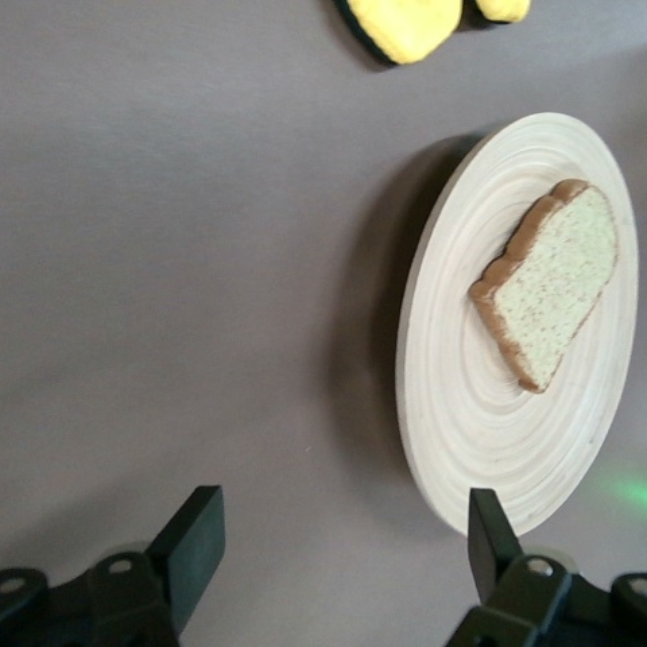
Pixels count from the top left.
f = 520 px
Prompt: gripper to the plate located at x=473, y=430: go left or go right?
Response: right

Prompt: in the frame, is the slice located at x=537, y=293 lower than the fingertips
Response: no

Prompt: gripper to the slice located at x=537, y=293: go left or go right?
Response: right

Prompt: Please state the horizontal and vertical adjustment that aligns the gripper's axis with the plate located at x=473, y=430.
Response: right by 3.0 inches; down by 1.0 inches

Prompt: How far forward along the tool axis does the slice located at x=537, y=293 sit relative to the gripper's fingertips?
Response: around 8.1 inches

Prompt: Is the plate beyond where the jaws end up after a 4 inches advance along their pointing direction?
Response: yes

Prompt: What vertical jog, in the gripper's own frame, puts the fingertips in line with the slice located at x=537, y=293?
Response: up by 2.7 inches

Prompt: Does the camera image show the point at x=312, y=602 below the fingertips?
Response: yes

